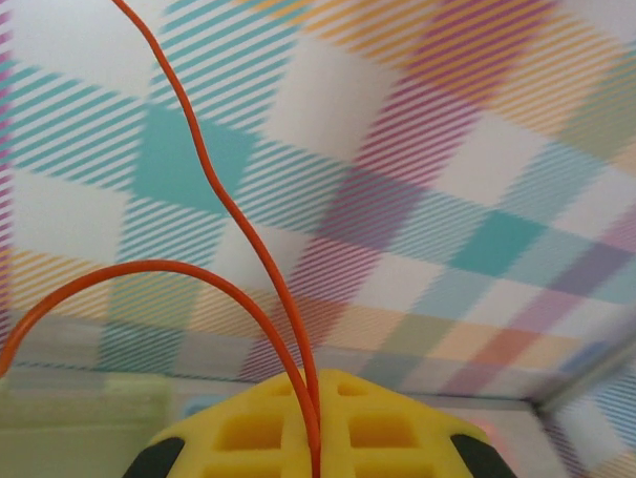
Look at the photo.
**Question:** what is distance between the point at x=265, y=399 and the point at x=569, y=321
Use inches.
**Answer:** 27.1

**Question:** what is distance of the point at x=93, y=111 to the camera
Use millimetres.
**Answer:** 298

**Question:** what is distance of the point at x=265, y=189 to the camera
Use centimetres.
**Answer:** 37.1

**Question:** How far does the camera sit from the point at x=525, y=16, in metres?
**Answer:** 0.311

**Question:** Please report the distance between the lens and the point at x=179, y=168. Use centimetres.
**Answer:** 34.2

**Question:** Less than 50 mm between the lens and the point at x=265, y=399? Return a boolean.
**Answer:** False

